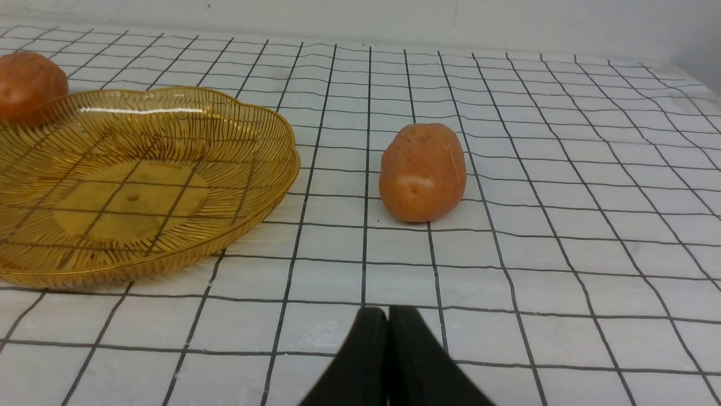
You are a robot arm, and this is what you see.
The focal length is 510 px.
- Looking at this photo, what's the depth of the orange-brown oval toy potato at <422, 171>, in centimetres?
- 35.2 centimetres
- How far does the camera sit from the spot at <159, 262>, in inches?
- 11.5 inches
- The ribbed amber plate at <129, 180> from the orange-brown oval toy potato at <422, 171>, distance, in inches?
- 9.2 inches
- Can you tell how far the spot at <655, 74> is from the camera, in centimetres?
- 70.9 centimetres
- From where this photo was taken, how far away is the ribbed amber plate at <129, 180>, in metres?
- 0.406 metres
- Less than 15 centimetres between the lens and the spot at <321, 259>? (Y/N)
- N
